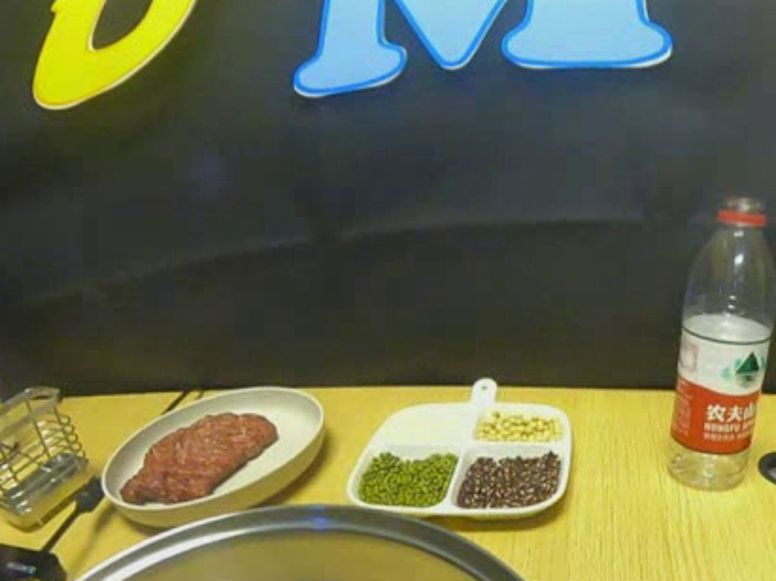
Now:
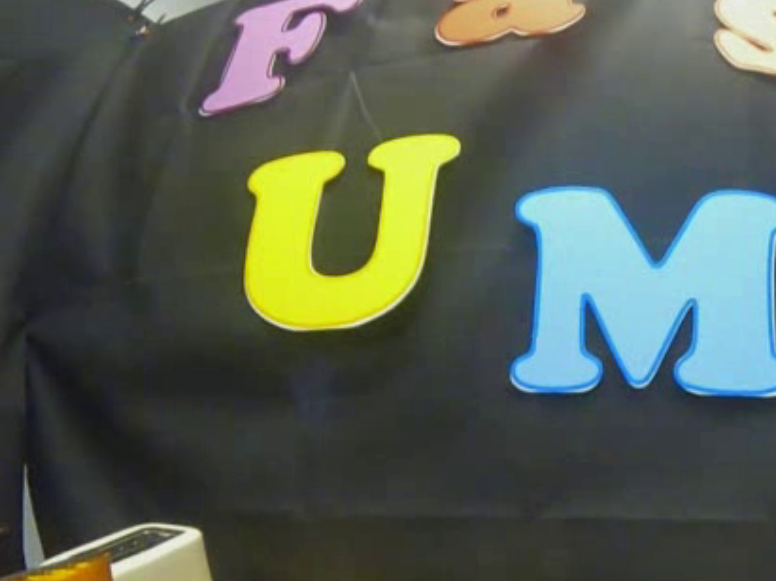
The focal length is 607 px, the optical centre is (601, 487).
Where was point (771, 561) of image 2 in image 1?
[644, 275]
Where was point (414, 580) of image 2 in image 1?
[200, 341]
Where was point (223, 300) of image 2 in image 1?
[15, 109]
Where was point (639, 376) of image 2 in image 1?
[454, 56]
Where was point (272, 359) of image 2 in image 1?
[54, 144]
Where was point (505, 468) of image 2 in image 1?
[288, 191]
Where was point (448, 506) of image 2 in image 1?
[230, 250]
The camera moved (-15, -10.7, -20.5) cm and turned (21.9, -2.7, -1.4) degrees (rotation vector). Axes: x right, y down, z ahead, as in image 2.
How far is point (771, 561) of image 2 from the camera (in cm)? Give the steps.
Same point in image 1: (644, 275)
Lens distortion: too large to triangulate
Estimated depth ≈ 77.3 cm
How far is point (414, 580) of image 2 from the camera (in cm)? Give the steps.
Same point in image 1: (200, 341)
Lens distortion: too large to triangulate
Estimated depth ≈ 81.8 cm
